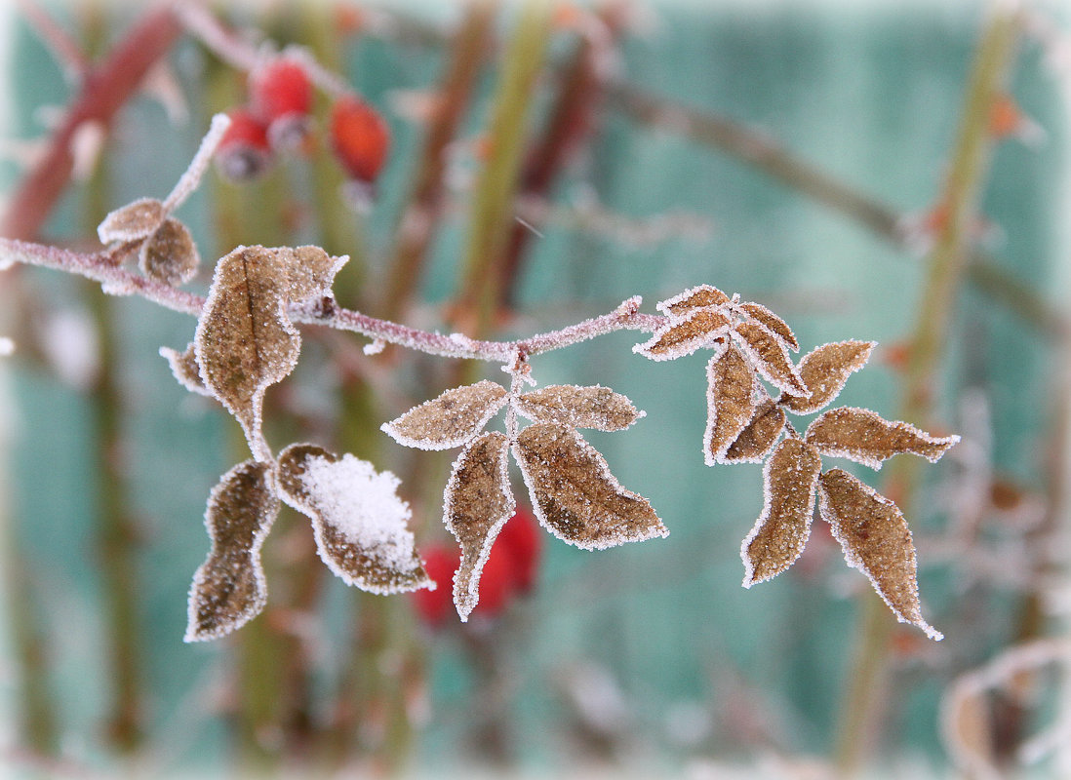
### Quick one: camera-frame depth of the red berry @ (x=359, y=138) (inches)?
9.4 in

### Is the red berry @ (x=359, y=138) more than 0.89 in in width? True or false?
False

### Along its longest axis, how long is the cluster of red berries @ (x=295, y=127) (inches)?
1.2 in

